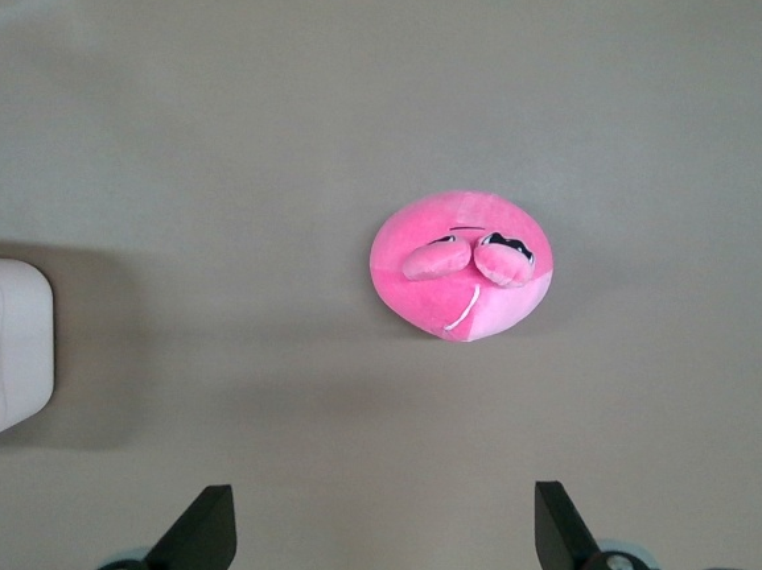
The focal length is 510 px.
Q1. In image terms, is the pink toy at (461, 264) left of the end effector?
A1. Nope

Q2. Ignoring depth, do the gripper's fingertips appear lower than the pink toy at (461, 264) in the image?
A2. Yep.

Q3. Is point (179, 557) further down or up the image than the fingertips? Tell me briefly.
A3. In the image, point (179, 557) appears further down.

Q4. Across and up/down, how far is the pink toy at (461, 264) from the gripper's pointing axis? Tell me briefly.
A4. The gripper should go 2.0 in right and 2.5 in up.

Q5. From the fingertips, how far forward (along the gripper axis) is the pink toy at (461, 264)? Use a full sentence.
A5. The gripper's remaining advance to be level with the pink toy at (461, 264) is 11.2 in.

